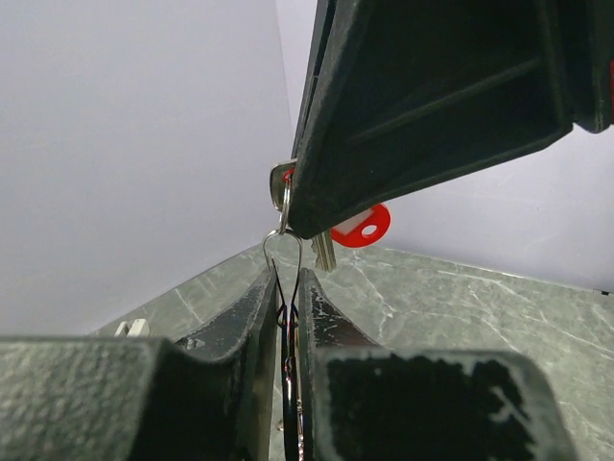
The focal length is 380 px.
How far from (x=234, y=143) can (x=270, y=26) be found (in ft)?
0.85

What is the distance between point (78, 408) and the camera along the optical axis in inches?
1.29

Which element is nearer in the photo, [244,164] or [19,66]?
[19,66]

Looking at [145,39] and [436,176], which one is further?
[145,39]

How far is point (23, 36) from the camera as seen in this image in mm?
498

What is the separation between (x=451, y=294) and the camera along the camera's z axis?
58.7cm

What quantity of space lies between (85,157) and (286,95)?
45.5 cm

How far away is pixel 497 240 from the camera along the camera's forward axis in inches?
26.43

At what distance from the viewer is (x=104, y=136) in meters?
0.60

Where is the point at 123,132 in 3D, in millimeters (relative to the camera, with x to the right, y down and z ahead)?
(-302, -167, 616)

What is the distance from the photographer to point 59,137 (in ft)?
1.81

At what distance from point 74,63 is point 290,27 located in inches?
17.01

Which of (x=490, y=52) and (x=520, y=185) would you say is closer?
(x=490, y=52)

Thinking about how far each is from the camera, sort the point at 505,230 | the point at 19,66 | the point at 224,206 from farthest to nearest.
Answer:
1. the point at 224,206
2. the point at 505,230
3. the point at 19,66

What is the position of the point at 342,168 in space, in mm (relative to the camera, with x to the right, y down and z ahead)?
(10, -18, 108)

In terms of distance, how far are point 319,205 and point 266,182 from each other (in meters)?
0.77

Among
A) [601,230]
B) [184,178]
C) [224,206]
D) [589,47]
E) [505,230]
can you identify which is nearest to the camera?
[589,47]

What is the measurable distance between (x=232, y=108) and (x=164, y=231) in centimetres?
28.3

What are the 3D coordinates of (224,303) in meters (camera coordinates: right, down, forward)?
(-0.141, 0.120, 0.647)

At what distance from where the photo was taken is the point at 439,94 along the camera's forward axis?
0.09m

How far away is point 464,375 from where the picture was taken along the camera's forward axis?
3.6cm

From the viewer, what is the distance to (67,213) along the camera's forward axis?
58.0 centimetres

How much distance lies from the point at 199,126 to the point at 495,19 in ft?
2.28
